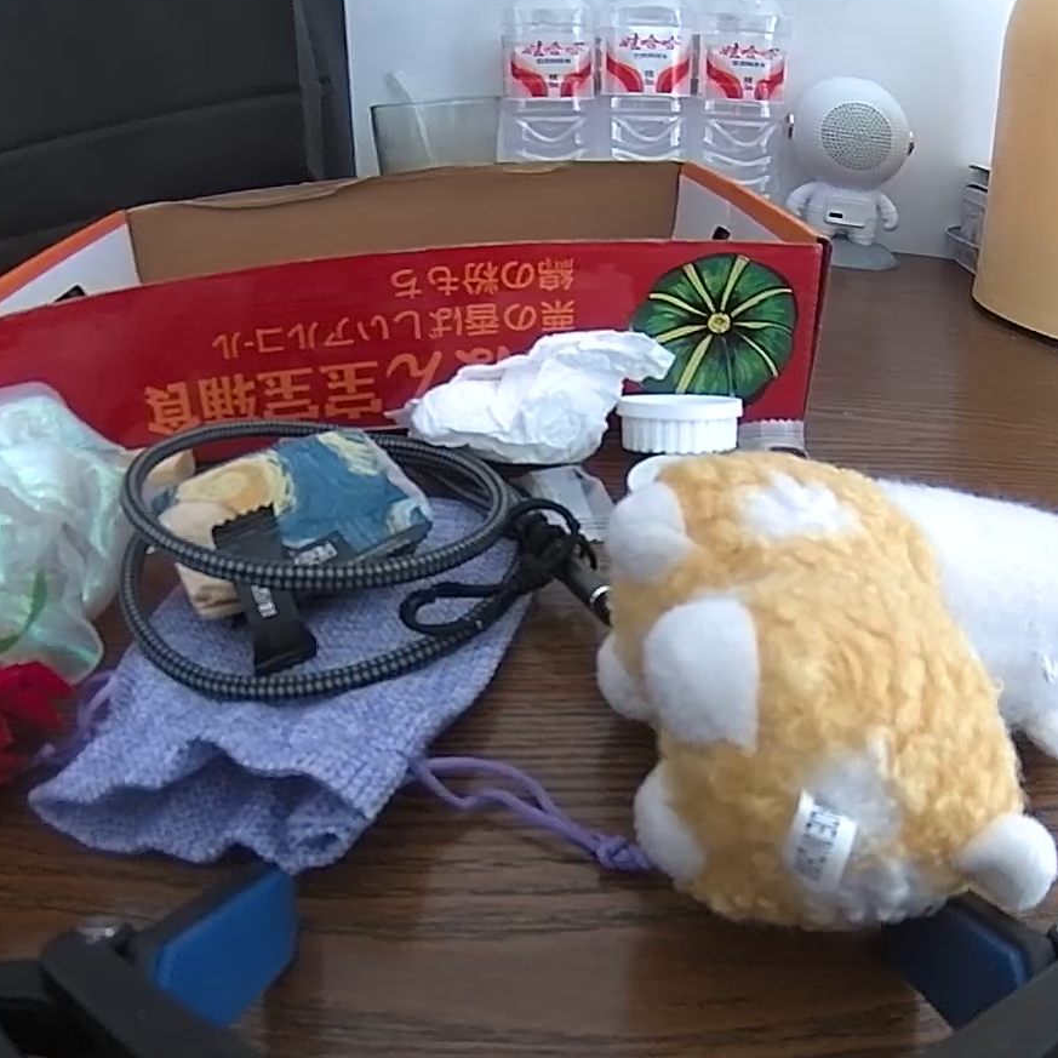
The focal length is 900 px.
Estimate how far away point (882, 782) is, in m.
0.101
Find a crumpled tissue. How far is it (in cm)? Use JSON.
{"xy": [541, 393], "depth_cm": 25.4}
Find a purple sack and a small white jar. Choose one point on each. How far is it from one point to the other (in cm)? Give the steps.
Purple sack: pixel (301, 735), depth ≈ 16.4 cm
Small white jar: pixel (679, 423), depth ≈ 27.5 cm
Difference in the image plane ≈ 12.0 cm
Depth difference = 27.5 − 16.4 = 11.1 cm
Distance = √(difference in the image plane² + depth difference²) = √(12.0² + 11.1²) = 16.3 cm
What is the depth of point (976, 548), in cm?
15.8
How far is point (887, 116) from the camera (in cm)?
48.8
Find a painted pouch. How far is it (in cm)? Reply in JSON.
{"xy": [301, 514], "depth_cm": 22.0}
